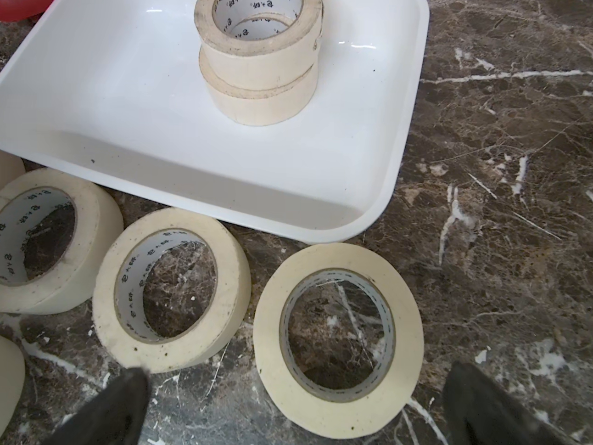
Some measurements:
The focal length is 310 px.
> Please estimate how far the surface at [317, 29] lies from the surface at [458, 418].
26.8 cm
> Using depth, how far is the surface at [399, 28] from the surface at [567, 257]?
23.7 cm
> Where along the depth axis is the surface at [567, 257], counting from the camera?
25.0 cm
> How far is the surface at [482, 65] to the surface at [263, 414]?
36.9 cm
